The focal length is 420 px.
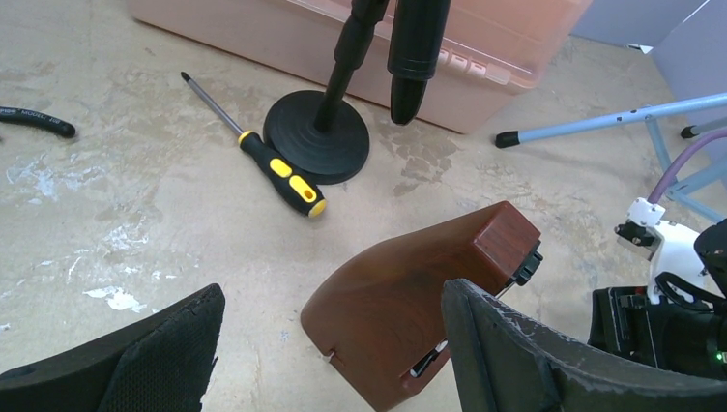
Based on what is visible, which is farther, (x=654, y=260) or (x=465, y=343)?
(x=654, y=260)

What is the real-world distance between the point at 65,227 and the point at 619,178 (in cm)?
63.6

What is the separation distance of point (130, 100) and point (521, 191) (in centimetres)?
42.6

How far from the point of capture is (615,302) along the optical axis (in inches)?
12.62

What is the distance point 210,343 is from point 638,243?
347 millimetres

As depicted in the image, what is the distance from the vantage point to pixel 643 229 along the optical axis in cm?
33.8

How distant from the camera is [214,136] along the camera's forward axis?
394 millimetres

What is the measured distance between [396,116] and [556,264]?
0.941ft

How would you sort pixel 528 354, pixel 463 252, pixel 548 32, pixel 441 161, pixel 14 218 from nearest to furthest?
pixel 528 354
pixel 463 252
pixel 14 218
pixel 548 32
pixel 441 161

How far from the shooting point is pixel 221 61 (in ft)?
1.440

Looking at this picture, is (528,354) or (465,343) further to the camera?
(465,343)

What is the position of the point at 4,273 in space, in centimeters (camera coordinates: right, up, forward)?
(-25.4, -4.7, 28.7)

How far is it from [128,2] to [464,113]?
1.176 feet

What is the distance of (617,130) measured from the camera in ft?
2.042

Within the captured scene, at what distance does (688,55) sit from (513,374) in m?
0.903

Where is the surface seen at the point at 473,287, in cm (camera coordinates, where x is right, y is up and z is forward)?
(3.4, -2.6, 12.9)

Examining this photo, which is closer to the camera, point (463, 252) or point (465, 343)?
point (465, 343)

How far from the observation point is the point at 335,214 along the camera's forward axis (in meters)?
0.398

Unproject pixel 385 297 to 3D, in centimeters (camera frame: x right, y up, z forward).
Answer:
(1.3, -5.4, 24.5)

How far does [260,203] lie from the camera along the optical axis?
37.8 centimetres

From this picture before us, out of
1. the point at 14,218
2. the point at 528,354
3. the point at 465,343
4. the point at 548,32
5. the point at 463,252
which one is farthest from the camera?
the point at 548,32

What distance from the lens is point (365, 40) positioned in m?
0.317

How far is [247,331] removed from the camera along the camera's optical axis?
1.055 feet
